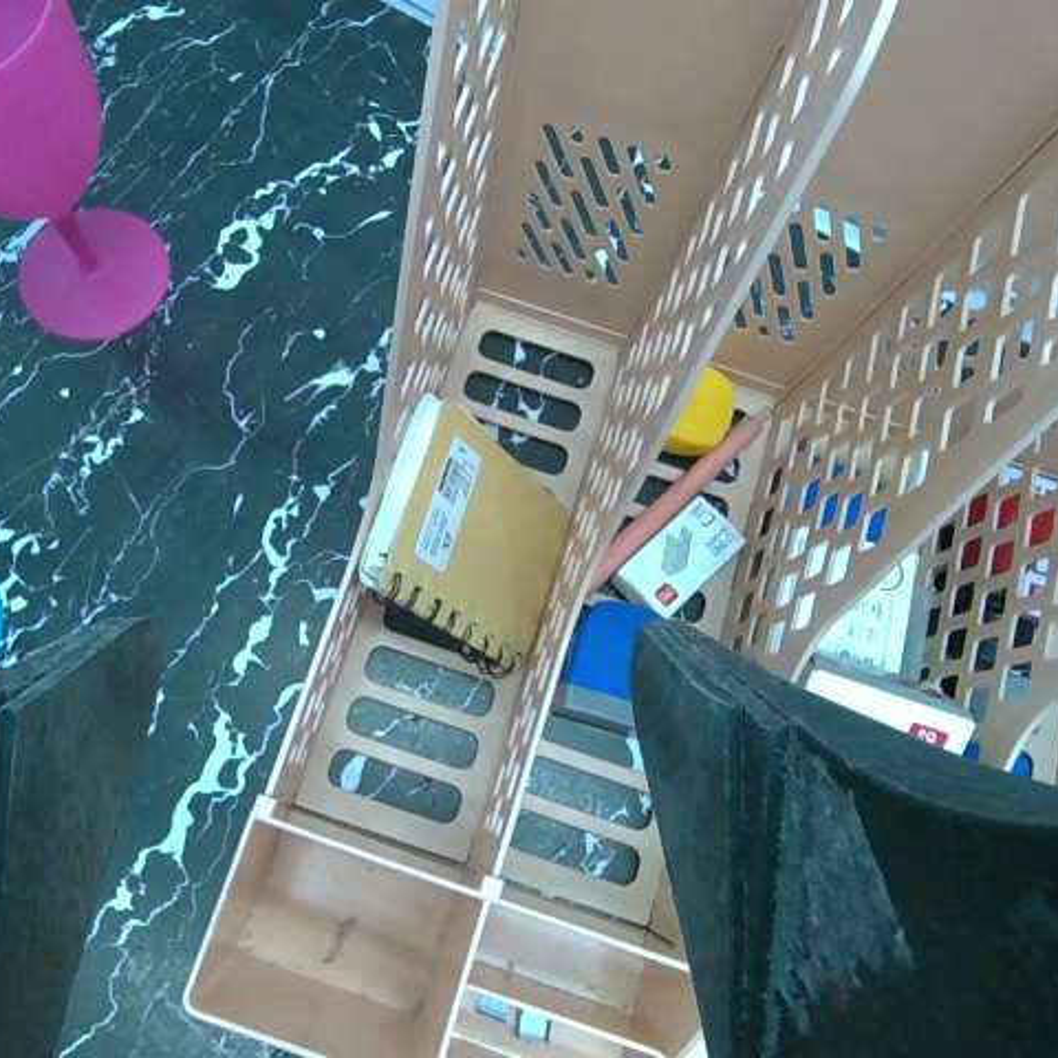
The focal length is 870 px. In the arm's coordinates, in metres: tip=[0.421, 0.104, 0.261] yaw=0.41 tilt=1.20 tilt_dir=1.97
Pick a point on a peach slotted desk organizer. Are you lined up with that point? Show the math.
Peach slotted desk organizer: at (851, 203)
Going straight down, the gripper lands at: (391, 747)
Error right in the picture ≈ 0.157 m
Error up in the picture ≈ 0.168 m
Picture right, in the arm's axes = (cos(yaw), sin(yaw)) = (cos(0.41), sin(0.41)) = (0.917, 0.399)
Picture up, in the arm's axes = (-sin(yaw), cos(yaw)) = (-0.399, 0.917)
Move = error right * picture right + error up * picture up = 0.157 * (0.917, 0.399) + 0.168 * (-0.399, 0.917) = (0.077, 0.217) m
New position = tip + move = (0.421, 0.104) + (0.077, 0.217) = (0.498, 0.321) m
Distance to move = sqrt(0.077^2 + 0.217^2) = 0.230 m
Lined up (within 0.02 m)? 0.230 >= 0.02, so no
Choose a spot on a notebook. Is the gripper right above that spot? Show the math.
Notebook: at (468, 530)
Going straight down, the gripper lands at: (391, 747)
Error right in the picture ≈ 0.030 m
Error up in the picture ≈ 0.079 m
Picture right, in the arm's axes = (cos(yaw), sin(yaw)) = (cos(0.41), sin(0.41)) = (0.917, 0.399)
Picture up, in the arm's axes = (-sin(yaw), cos(yaw)) = (-0.399, 0.917)
Move = error right * picture right + error up * picture up = 0.030 * (0.917, 0.399) + 0.079 * (-0.399, 0.917) = (-0.004, 0.084) m
New position = tip + move = (0.421, 0.104) + (-0.004, 0.084) = (0.417, 0.188) m
Distance to move = sqrt((-0.004)^2 + 0.084^2) = 0.084 m
Lined up (within 0.02 m)? 0.084 >= 0.02, so no
